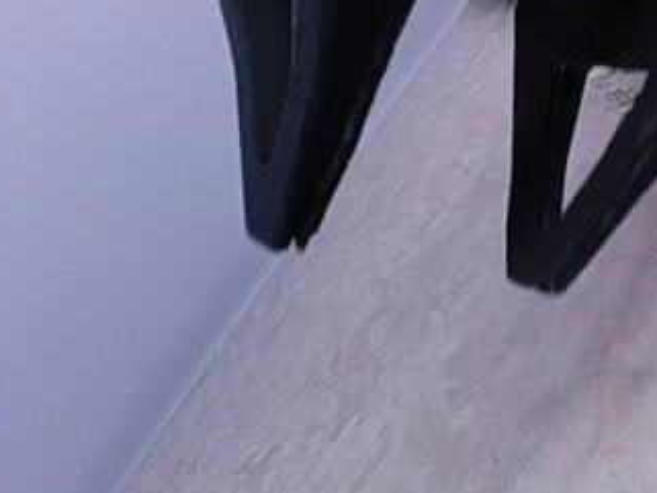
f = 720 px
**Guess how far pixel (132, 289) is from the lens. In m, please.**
0.669 m

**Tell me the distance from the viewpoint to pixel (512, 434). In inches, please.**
11.7 in

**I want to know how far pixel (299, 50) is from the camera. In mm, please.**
111 mm

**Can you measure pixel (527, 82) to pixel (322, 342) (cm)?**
35.2 cm

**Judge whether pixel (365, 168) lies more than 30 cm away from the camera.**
Yes

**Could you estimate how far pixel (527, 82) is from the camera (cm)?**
17.4 cm

